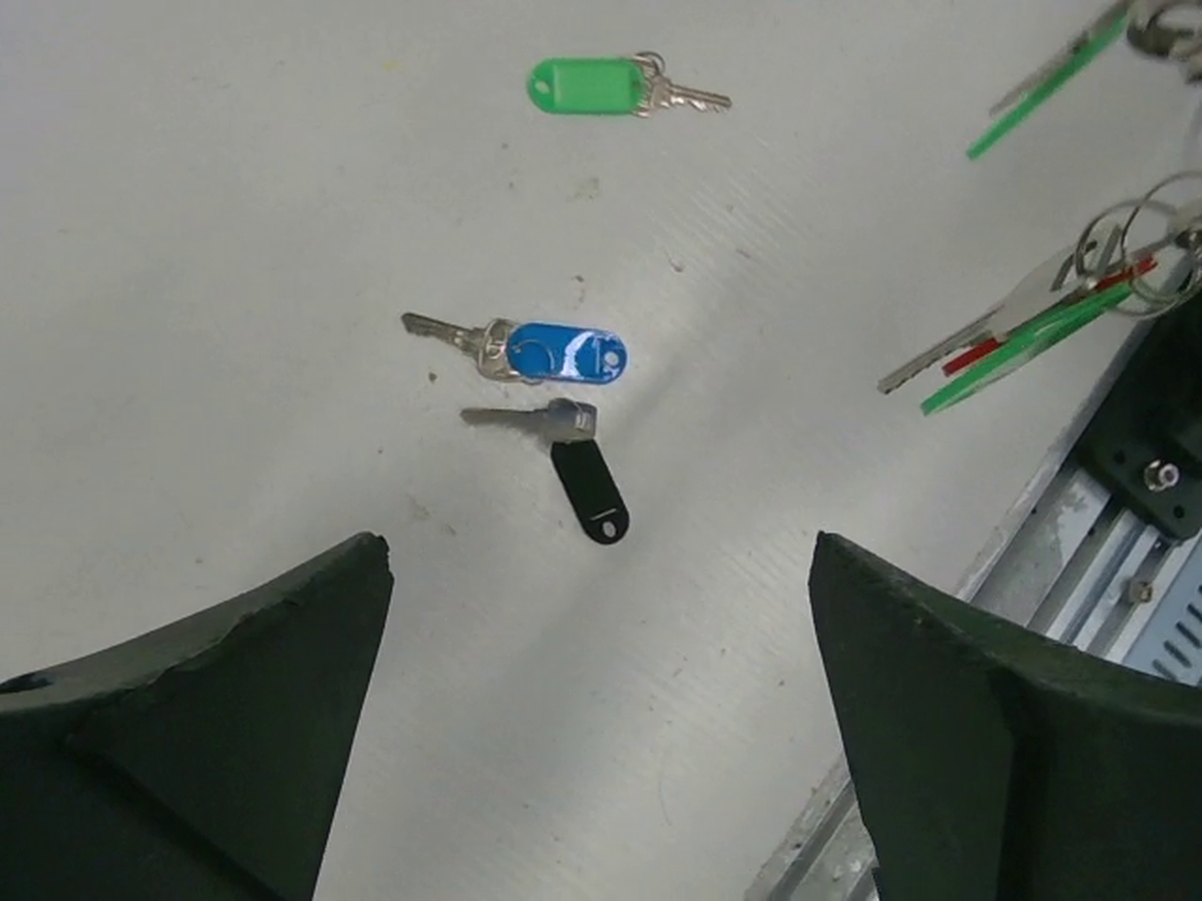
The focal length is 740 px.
To grasp the black plastic tag located at (603, 515), the gripper must open about 1.9cm.
The estimated length of the black plastic tag located at (603, 515) is 4.3cm.
From the image, the width of the green plastic tag located at (566, 85) is estimated at 2.2cm.
A string stretched from the black plastic tag located at (603, 515) to the blue-capped key located at (532, 351) would measure 7.1cm.
The true length of the green plastic tag located at (566, 85), not its pixel size, is 4.9cm.
